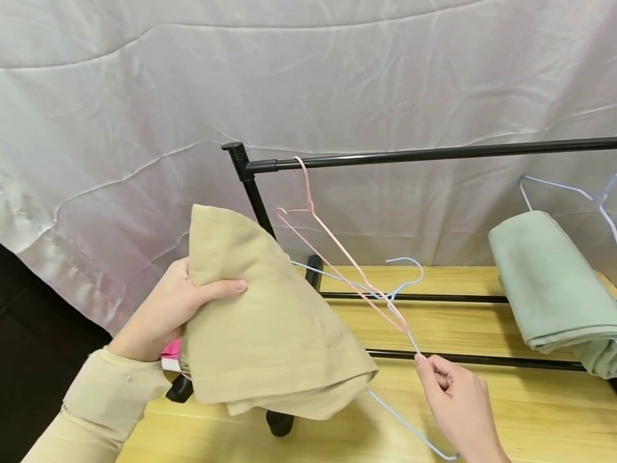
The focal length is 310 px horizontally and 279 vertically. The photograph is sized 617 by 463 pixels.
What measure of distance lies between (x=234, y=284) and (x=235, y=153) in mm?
206

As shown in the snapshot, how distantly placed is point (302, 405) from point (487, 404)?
0.222m

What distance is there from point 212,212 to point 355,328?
546 millimetres

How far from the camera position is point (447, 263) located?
80.5 centimetres

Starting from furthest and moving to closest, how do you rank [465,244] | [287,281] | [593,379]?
[465,244], [593,379], [287,281]

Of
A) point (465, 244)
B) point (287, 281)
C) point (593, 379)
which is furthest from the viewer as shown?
point (465, 244)

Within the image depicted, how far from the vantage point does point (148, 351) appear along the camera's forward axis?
1.080ft

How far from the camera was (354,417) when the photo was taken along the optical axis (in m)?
0.510

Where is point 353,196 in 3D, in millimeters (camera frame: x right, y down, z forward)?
(101, -85, 684)

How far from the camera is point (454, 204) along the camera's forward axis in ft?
2.199

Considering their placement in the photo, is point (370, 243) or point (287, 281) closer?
point (287, 281)

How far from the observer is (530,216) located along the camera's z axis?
55.5 centimetres

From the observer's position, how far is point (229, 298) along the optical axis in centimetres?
34.5

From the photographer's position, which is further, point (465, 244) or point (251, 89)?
point (465, 244)

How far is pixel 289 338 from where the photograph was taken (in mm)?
350

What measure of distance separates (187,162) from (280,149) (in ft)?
0.762

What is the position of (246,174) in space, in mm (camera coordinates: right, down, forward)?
(-92, -93, 454)

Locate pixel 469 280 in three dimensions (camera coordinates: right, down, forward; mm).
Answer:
(393, 131, 749)

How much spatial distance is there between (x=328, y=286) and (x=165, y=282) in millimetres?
536

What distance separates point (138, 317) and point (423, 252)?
0.660 meters

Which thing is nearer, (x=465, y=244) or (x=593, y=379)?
(x=593, y=379)

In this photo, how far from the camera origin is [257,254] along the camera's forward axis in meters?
0.374

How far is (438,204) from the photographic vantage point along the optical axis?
2.214 ft
